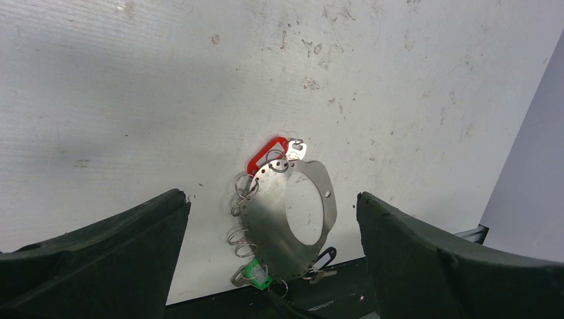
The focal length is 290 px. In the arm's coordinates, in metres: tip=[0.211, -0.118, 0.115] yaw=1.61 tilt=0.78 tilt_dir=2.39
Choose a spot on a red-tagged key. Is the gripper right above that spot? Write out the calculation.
Red-tagged key: at (279, 142)
Where the gripper would land: (198, 143)
Gap right in the image: about 0.077 m
Gap up in the image: about -0.012 m
Image right, in the arm's axes = (cos(yaw), sin(yaw)) = (cos(1.61), sin(1.61)) = (-0.039, 0.999)
Image up, in the arm's axes = (-sin(yaw), cos(yaw)) = (-0.999, -0.039)
Move = gap right * image right + gap up * image up = 0.077 * (-0.039, 0.999) + (-0.012) * (-0.999, -0.039) = (0.009, 0.077) m
New position = tip + move = (0.211, -0.118) + (0.009, 0.077) = (0.220, -0.041) m
Length of the move = sqrt(0.009^2 + 0.077^2) = 0.078 m
Lined up (within 0.02 m)? 0.078 >= 0.02, so no
